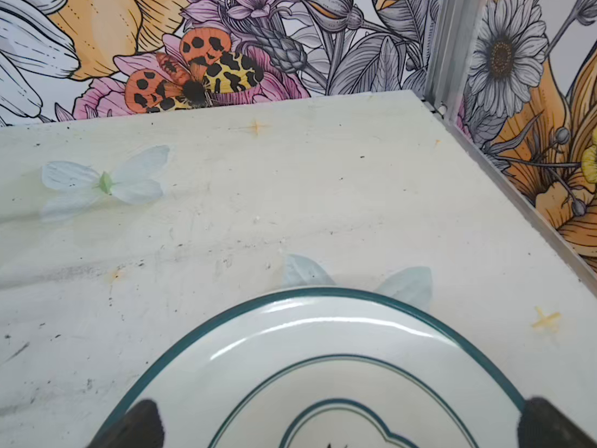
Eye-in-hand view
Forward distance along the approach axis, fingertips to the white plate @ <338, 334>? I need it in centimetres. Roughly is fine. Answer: 7 centimetres.
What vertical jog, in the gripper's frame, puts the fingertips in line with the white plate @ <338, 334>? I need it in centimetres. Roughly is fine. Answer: Down: 4 centimetres.
